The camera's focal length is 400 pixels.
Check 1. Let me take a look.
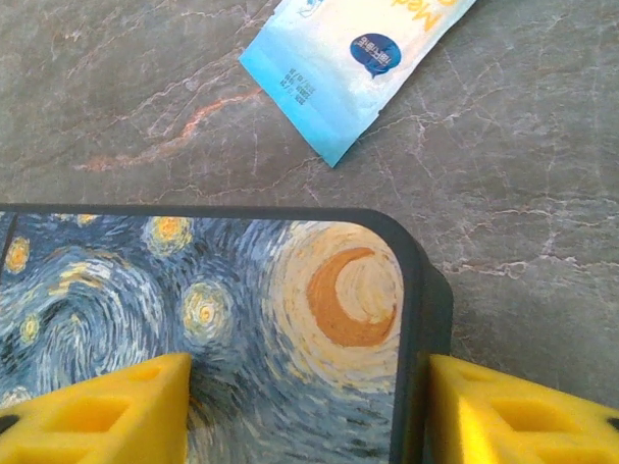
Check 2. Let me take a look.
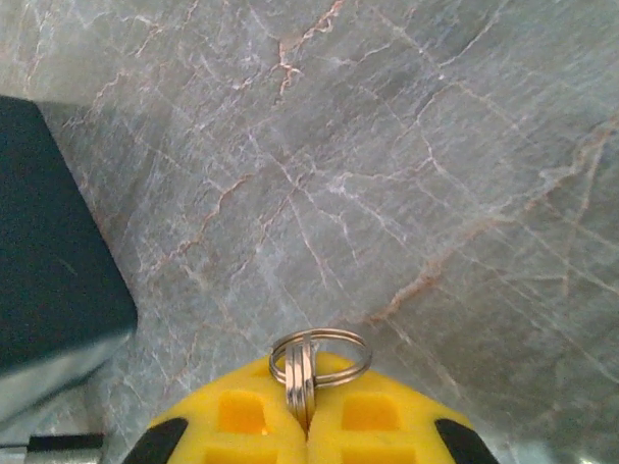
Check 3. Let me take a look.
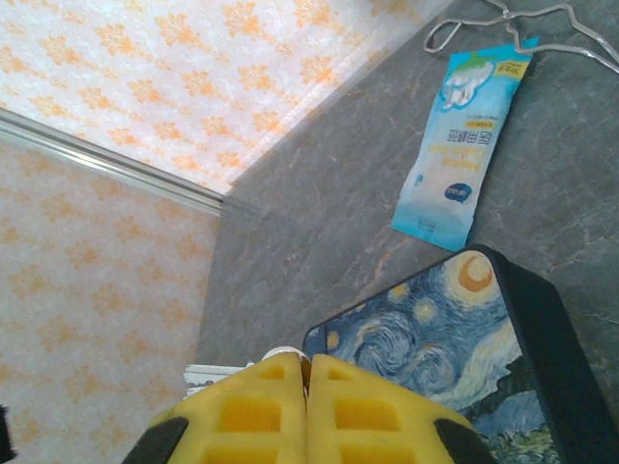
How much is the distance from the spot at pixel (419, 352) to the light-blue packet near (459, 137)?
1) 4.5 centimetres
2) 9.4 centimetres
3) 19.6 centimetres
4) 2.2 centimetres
3) 19.6 centimetres
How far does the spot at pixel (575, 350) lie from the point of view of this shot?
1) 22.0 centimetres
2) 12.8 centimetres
1) 22.0 centimetres
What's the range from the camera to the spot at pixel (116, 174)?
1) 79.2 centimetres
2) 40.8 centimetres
1) 79.2 centimetres
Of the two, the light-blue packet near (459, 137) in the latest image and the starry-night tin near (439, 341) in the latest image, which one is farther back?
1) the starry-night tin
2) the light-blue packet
2) the light-blue packet
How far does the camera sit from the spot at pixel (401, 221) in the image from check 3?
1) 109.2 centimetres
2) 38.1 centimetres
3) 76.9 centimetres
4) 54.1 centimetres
2) 38.1 centimetres
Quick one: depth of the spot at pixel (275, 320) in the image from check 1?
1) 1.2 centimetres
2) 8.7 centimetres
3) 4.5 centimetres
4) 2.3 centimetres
2) 8.7 centimetres
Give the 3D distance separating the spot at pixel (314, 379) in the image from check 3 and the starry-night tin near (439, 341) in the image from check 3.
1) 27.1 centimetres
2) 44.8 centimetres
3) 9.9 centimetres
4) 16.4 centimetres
4) 16.4 centimetres
